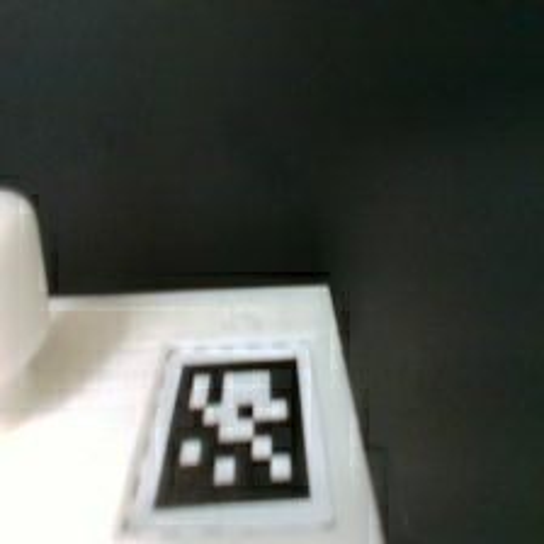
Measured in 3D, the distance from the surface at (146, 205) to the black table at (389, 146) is 6 cm.
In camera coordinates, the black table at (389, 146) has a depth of 9 cm.
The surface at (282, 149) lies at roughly 9 cm from the camera.
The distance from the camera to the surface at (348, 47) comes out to 9 cm.
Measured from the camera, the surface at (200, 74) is 9 cm away.
